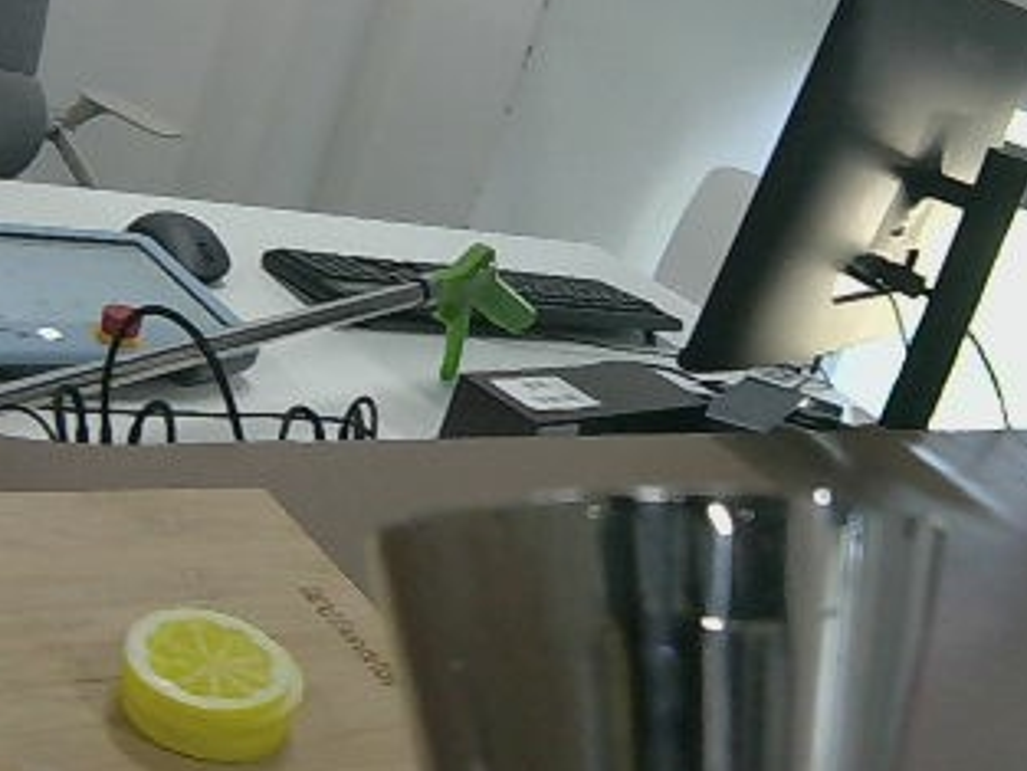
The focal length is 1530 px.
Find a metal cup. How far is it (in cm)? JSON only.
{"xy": [664, 674], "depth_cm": 14.1}
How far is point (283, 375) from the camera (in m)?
1.175
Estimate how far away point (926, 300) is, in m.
1.244
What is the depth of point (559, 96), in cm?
266.8
